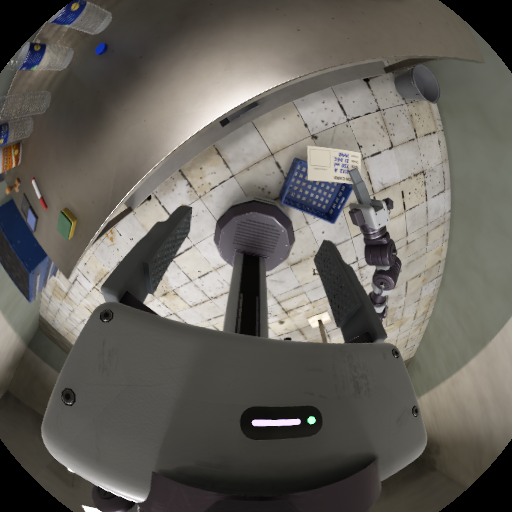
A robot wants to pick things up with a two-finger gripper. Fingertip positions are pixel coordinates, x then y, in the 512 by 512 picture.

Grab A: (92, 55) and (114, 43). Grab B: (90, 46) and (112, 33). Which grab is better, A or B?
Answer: A

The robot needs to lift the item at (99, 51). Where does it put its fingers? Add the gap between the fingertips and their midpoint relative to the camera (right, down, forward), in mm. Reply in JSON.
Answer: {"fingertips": [[96, 58], [109, 39]], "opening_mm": 55, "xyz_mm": [-356, -480, 130]}

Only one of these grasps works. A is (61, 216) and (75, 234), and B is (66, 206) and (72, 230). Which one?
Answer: A

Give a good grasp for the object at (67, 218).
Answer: [[64, 205], [77, 224]]

